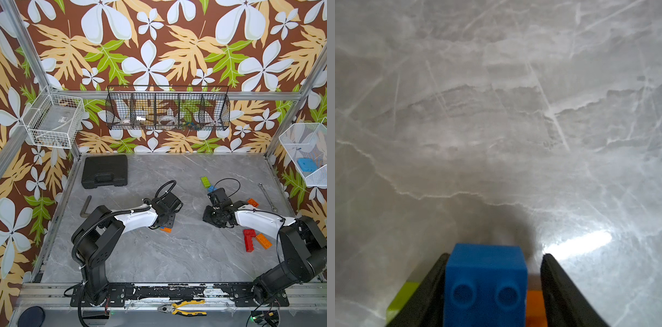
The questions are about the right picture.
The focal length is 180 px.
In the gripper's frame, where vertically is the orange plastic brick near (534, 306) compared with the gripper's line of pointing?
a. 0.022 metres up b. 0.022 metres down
b
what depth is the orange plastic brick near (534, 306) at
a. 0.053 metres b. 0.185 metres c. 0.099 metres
c
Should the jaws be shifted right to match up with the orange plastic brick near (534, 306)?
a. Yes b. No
a
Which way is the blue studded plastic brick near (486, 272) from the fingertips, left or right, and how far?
0.004 metres to the left
